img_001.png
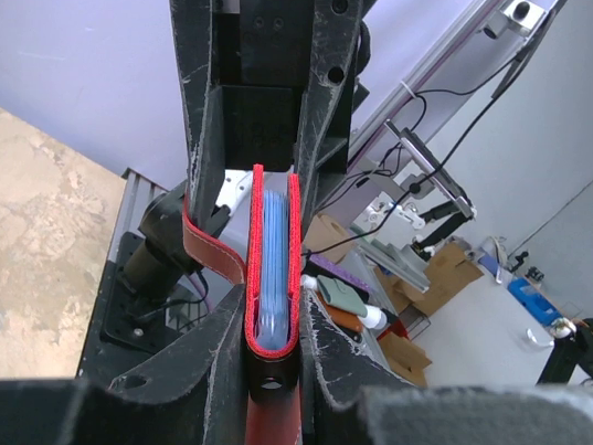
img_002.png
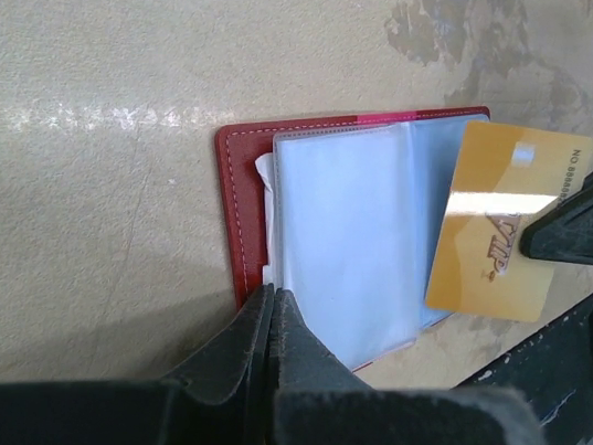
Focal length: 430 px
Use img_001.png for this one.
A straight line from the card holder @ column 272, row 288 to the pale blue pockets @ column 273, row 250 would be 0.6 inches long.
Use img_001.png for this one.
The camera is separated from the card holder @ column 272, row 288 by 4.8 inches.
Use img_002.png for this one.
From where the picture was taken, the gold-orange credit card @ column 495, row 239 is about 7.3 inches away.
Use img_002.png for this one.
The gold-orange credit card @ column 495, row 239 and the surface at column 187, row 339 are 5.2 inches apart.
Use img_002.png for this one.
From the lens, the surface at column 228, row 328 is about 4.1 inches away.
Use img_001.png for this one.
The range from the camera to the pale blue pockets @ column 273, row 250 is 5.2 inches.
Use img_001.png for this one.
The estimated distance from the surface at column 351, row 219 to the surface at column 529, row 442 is 39.9 inches.
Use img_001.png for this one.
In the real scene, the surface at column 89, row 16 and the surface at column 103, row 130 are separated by 6.8 inches, point to point.
